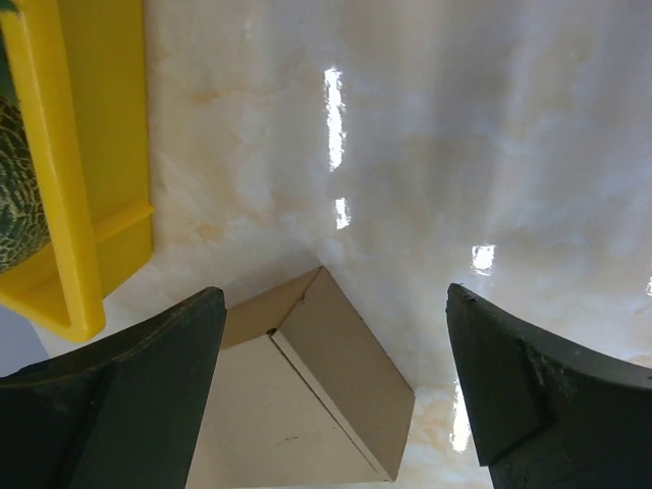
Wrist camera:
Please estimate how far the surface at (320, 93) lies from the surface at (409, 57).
0.04 m
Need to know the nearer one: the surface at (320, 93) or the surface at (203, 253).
The surface at (320, 93)
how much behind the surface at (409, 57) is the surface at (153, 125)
0.06 m
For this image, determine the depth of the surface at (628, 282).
0.15 m
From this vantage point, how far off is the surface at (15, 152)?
0.16 m
